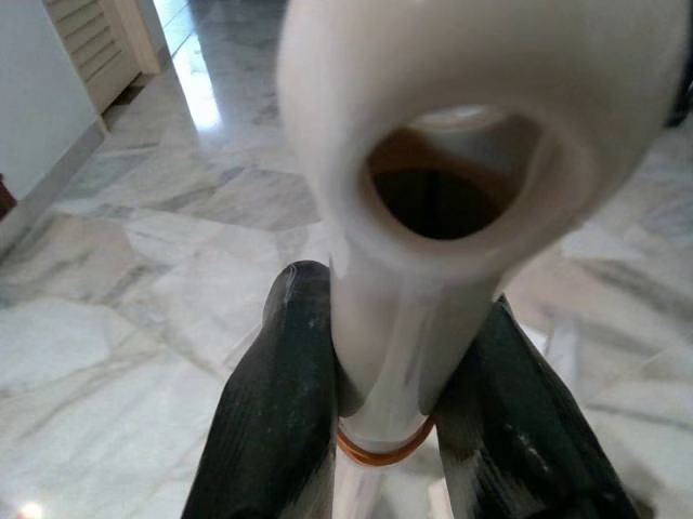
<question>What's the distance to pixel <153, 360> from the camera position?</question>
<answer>38.1 in</answer>
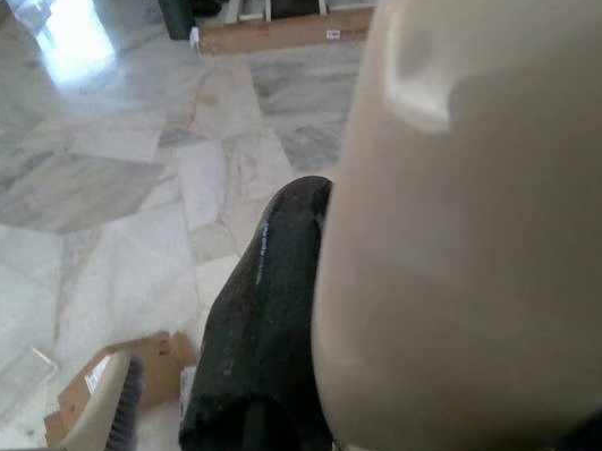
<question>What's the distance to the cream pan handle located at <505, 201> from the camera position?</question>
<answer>2.2 in</answer>
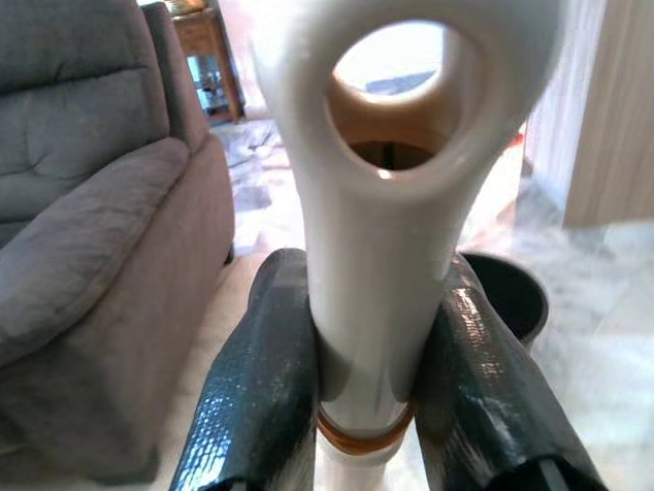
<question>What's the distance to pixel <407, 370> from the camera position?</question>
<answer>2.9 in</answer>
